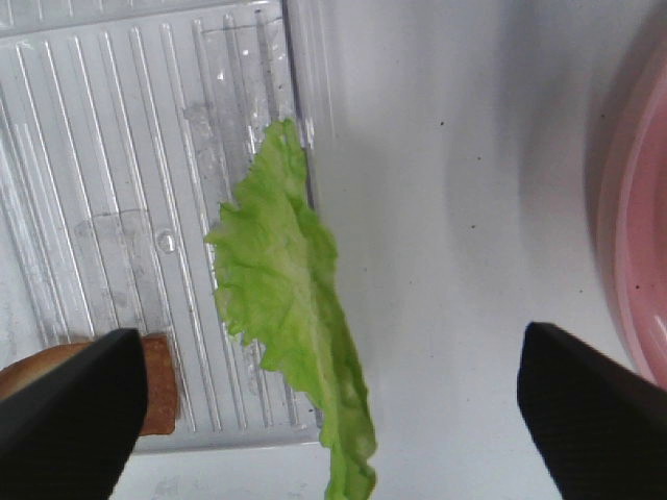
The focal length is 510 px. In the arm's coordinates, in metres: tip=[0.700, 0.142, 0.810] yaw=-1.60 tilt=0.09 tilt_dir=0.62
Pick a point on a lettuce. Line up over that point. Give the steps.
Lettuce: at (276, 299)
Where the gripper would land: (339, 250)
Gap right in the image ≈ -0.022 m
Gap up in the image ≈ -0.014 m
Image right, in the arm's axes = (cos(yaw), sin(yaw)) = (cos(-1.60), sin(-1.60)) = (-0.029, -1.000)
Image up, in the arm's axes = (-sin(yaw), cos(yaw)) = (1.000, -0.029)
Move = gap right × image right + gap up × image up = -0.022 × (-0.029, -1.000) + (-0.014) × (1.000, -0.029) = (-0.013, 0.022) m
Target = tip + move = (0.700, 0.142) + (-0.013, 0.022) = (0.687, 0.164) m
Distance to move = √((-0.013)² + 0.022²) = 0.026 m
Lined up to begin with (within 0.02 m)? 0.026 ≥ 0.02, so no
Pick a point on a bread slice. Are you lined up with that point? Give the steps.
Bread slice: at (26, 370)
Where the gripper would land: (339, 250)
Gap right in the image ≈ -0.118 m
Gap up in the image ≈ -0.046 m
Image right, in the arm's axes = (cos(yaw), sin(yaw)) = (cos(-1.60), sin(-1.60)) = (-0.029, -1.000)
Image up, in the arm's axes = (-sin(yaw), cos(yaw)) = (1.000, -0.029)
Move = gap right × image right + gap up × image up = -0.118 × (-0.029, -1.000) + (-0.046) × (1.000, -0.029) = (-0.043, 0.119) m
Target = tip + move = (0.700, 0.142) + (-0.043, 0.119) = (0.657, 0.261) m
Distance to move = √((-0.043)² + 0.119²) = 0.127 m
Lined up (within 0.02 m)? 0.127 ≥ 0.02, so no
